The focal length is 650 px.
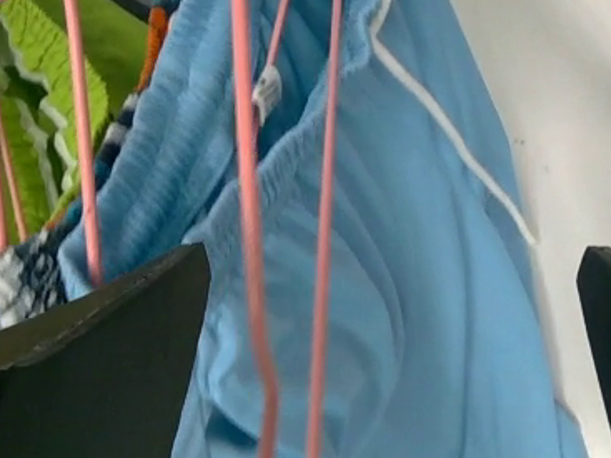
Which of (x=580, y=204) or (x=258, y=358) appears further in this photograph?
(x=580, y=204)

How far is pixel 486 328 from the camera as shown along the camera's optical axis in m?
0.474

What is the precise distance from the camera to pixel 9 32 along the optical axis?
1.340ft

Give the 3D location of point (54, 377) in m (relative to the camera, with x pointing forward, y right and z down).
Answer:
(0.089, -0.032, 0.019)

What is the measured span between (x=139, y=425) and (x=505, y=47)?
0.579 metres

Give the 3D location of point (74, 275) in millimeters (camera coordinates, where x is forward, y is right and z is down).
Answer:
(225, -76, 15)

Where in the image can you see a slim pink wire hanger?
(252, 235)

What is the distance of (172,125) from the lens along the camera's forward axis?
25.9 cm

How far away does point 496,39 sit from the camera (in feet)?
2.018

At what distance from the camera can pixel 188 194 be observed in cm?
26.0

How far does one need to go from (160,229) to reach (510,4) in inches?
19.60

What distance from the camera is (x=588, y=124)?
546mm

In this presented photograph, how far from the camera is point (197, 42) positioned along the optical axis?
27.1cm

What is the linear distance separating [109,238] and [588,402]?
15.91 inches

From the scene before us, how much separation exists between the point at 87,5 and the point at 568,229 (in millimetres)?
407

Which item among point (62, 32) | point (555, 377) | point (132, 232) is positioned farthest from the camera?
point (555, 377)

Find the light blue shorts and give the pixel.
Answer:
(468,452)

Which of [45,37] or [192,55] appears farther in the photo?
[45,37]

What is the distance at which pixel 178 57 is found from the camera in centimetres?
26.7
